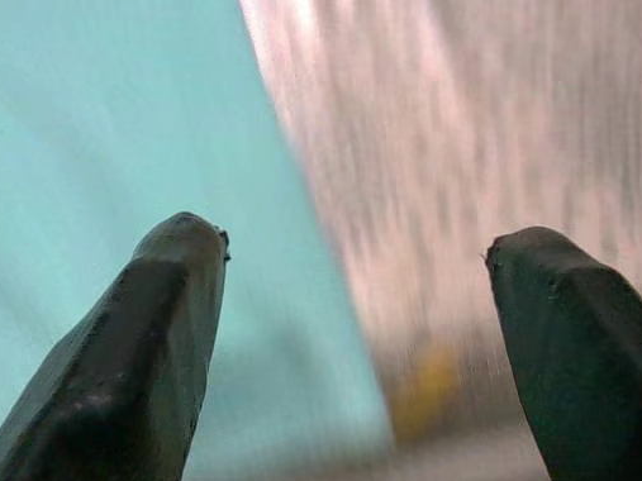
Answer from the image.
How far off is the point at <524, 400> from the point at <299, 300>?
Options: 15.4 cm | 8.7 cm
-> 8.7 cm
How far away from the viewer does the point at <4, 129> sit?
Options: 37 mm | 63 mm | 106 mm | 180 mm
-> 180 mm
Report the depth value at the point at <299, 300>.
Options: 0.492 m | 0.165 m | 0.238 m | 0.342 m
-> 0.165 m
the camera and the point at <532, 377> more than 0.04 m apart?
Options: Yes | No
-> Yes
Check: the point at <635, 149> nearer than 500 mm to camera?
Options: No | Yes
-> Yes
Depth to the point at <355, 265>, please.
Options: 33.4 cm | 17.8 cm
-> 17.8 cm
